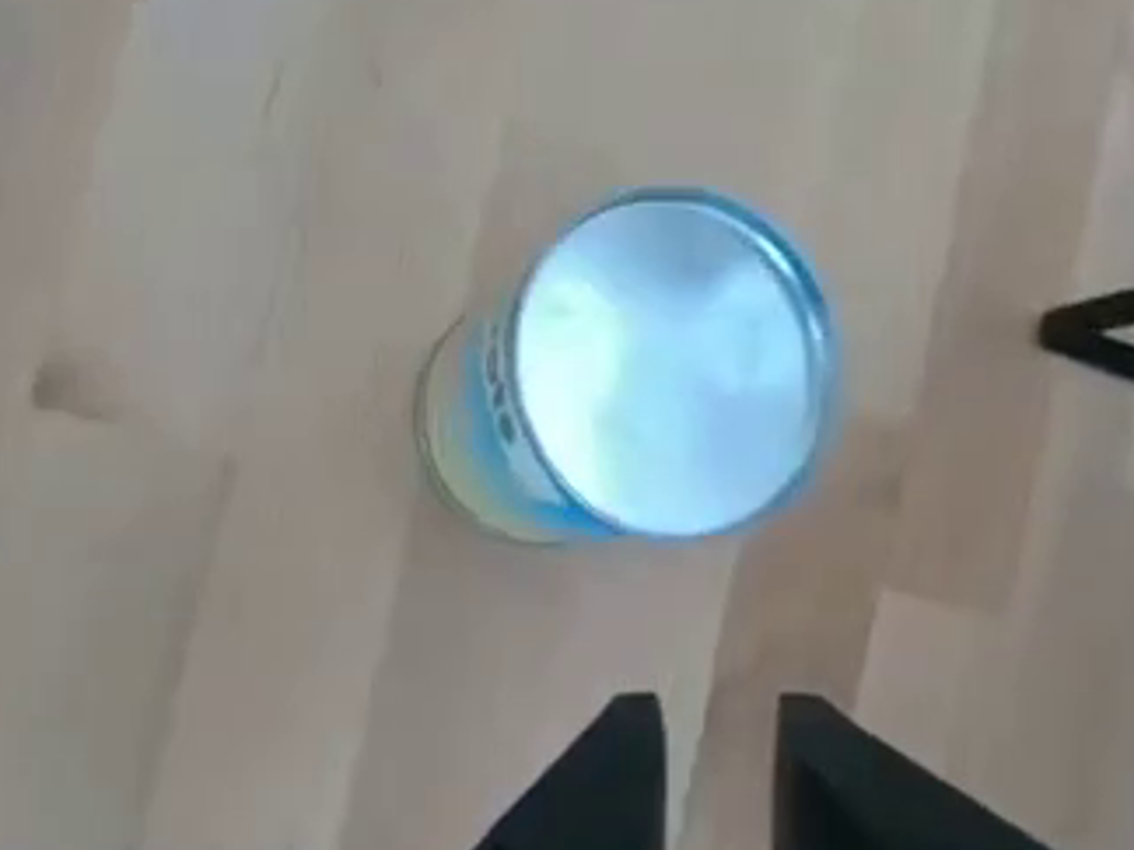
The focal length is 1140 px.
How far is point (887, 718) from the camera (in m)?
0.34
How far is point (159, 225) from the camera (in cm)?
27.5
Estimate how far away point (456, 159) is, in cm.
29.9
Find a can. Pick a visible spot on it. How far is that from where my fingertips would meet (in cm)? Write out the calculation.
Where the fingertips would meet: pixel (700, 769), depth ~ 10.9 cm
Can: pixel (628, 407), depth ~ 21.2 cm
Forward = object depth - fingertip depth = 21.2 - 10.9 = 10.3 cm
Right of the fingertips ~ -0.3 cm
Down from the fingertips ~ -5.0 cm
Distance = sqrt(forward**2 + right**2 + down**2) = sqrt(10.3**2 + (-0.3)**2 + (-5.0)**2) = 11.5 cm
